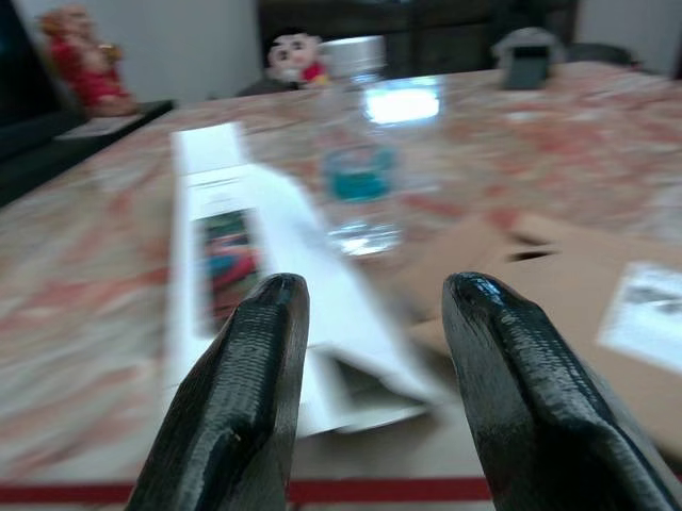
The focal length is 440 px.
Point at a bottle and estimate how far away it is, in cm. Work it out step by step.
Location: (358, 159)
Edges: (344, 40), (370, 253)
Apparent size = √((370 − 344)² + (253 − 40)²) = 215 px
Real size ≈ 13.8 cm
Distance from the camera = focal length × real size ÷ apparent size = 440 × 13.8 ÷ 215 = 28.2 cm
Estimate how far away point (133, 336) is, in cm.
26.3
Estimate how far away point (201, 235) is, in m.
0.285
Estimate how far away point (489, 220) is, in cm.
32.7
